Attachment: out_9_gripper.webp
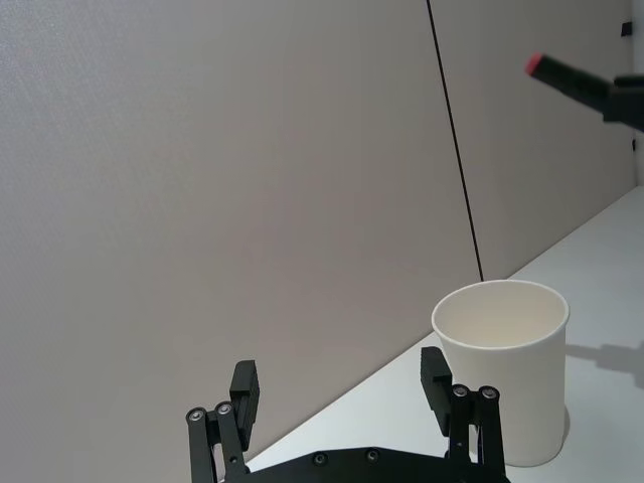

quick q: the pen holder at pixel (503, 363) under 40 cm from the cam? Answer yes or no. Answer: Yes.
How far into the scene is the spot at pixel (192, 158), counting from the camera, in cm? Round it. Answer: 31 cm.
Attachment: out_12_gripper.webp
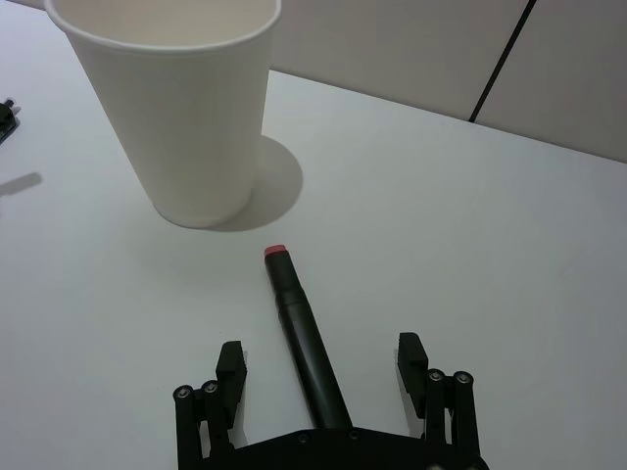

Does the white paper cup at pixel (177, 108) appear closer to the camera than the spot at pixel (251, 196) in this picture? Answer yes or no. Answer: Yes.
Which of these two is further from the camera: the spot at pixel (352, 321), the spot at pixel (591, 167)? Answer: The spot at pixel (591, 167).
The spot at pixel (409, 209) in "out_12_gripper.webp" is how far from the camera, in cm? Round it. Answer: 25 cm.
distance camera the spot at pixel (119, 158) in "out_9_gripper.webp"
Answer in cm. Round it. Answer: 28 cm.
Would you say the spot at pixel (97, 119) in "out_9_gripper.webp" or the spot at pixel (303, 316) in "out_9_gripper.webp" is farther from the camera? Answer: The spot at pixel (303, 316) in "out_9_gripper.webp".
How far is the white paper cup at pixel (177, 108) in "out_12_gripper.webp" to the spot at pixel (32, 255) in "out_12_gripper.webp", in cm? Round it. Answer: 13 cm.
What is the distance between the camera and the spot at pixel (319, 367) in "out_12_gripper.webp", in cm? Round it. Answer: 17 cm.
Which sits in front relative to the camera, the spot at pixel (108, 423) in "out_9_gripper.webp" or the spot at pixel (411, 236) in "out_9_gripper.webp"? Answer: The spot at pixel (108, 423) in "out_9_gripper.webp".
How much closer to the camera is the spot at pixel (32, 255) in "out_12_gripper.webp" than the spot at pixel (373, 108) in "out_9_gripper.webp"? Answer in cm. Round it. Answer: 18 cm.
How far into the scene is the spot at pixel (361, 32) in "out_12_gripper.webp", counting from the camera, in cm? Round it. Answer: 29 cm.
